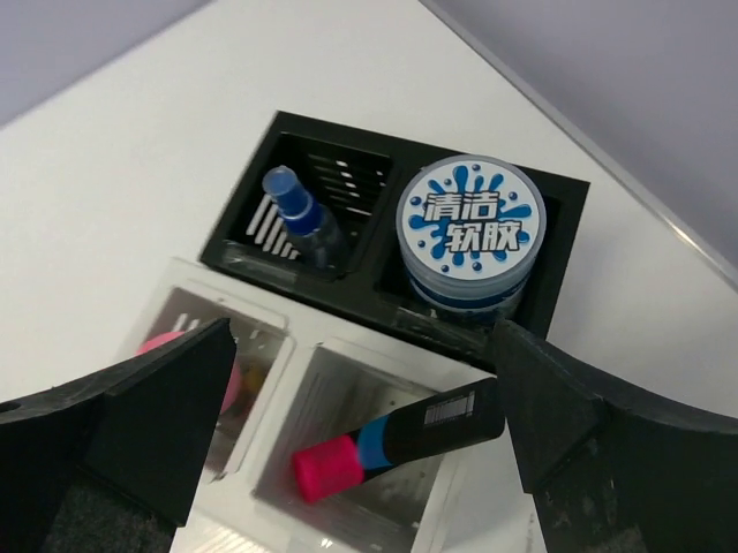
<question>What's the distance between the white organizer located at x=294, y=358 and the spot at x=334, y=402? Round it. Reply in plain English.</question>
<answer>The spot at x=334, y=402 lies at a distance from the white organizer located at x=294, y=358 of about 0.06 m.</answer>
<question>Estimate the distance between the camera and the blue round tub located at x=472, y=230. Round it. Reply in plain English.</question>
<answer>The camera's distance to the blue round tub located at x=472, y=230 comes out to 0.19 m.</answer>
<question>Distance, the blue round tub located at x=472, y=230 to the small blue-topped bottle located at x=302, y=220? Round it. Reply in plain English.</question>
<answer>The real-world distance between the blue round tub located at x=472, y=230 and the small blue-topped bottle located at x=302, y=220 is approximately 0.10 m.</answer>
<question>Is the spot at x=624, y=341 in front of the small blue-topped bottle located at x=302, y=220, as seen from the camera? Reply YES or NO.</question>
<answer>NO</answer>
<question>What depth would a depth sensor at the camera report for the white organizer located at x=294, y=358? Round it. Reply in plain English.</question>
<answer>The white organizer located at x=294, y=358 has a depth from the camera of 0.22 m.</answer>
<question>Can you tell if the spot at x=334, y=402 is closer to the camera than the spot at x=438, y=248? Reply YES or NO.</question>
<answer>NO</answer>
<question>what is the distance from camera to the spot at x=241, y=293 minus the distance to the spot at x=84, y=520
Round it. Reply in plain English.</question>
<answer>From the viewpoint, the spot at x=241, y=293 is farther than the spot at x=84, y=520 by approximately 0.16 m.</answer>
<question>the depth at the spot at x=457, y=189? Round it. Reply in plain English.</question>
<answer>Relative to the camera, the spot at x=457, y=189 sits at a depth of 0.20 m.</answer>
